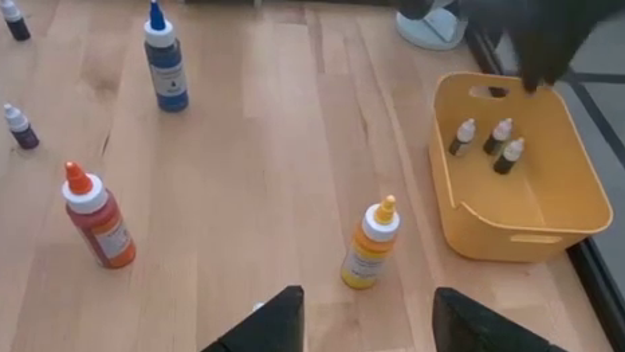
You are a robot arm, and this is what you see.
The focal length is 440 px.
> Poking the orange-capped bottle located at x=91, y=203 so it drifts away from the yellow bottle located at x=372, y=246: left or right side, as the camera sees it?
Right
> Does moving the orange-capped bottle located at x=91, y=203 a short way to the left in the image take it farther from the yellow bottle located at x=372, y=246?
Yes
